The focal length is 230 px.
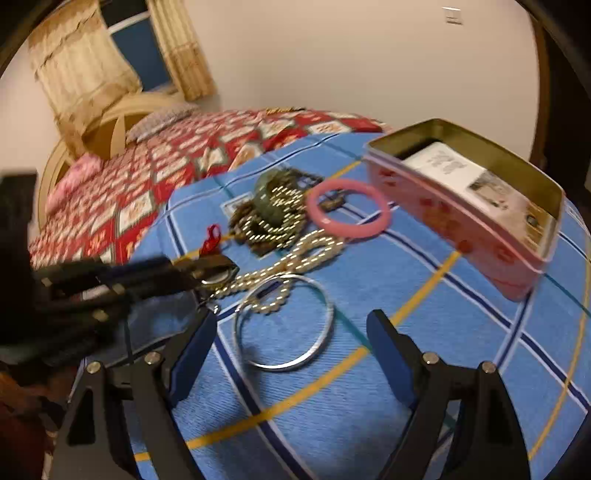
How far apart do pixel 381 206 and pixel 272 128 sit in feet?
1.113

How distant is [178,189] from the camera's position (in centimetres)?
27.3

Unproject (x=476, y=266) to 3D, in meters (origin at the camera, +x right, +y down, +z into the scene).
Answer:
(0.146, 0.011, 0.131)

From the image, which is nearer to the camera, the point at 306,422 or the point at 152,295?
the point at 306,422

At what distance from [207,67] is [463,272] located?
2464 millimetres

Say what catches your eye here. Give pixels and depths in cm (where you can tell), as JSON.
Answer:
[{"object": "open pink tin", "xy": [466, 217], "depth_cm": 12.5}, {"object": "pink bangle", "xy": [348, 212]}, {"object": "silver bangle", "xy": [284, 321]}, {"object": "pearl necklace", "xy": [296, 254]}, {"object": "pillow", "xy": [162, 115], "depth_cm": 135.6}]

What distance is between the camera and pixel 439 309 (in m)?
0.123

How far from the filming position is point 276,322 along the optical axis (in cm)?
14.6

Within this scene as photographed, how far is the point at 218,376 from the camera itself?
125 millimetres

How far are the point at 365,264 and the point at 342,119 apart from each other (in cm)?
42.9

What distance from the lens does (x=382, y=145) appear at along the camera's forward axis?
0.685 feet

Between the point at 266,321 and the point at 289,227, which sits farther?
the point at 289,227

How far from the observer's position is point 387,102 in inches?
41.74

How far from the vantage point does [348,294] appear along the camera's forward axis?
0.486 ft

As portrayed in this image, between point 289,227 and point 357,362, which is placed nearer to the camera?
point 357,362

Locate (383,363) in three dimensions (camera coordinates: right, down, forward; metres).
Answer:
(0.041, 0.049, 0.084)

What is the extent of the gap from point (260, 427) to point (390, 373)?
0.260 feet

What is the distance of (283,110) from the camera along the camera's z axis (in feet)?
2.007
